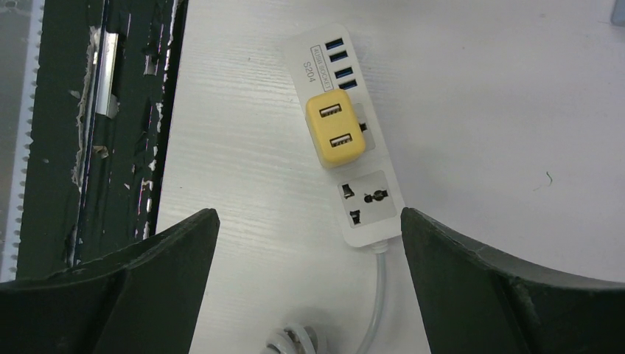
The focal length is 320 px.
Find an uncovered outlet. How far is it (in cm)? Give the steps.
Position in the image: (365, 193)
Edge pixels: (344, 207), (390, 192)
Size in pixels = sqrt((390 - 344)**2 + (207 - 192)**2) = 48 px
Physical size ~ 3.4 cm
Distance from the camera = focal length * physical size / size in pixels = 320 * 3.4 / 48 = 22.7 cm
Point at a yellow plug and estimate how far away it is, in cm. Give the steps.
Position in the image: (331, 116)
Edge pixels: (323, 94), (346, 162)
Size in pixels = sqrt((346 - 323)**2 + (162 - 94)**2) = 72 px
Physical size ~ 4.1 cm
Distance from the camera = focal length * physical size / size in pixels = 320 * 4.1 / 72 = 18.2 cm
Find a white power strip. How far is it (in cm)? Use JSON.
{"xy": [322, 62], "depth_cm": 22.6}
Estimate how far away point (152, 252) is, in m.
0.091
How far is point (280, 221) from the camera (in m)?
0.260
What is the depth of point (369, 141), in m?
0.224
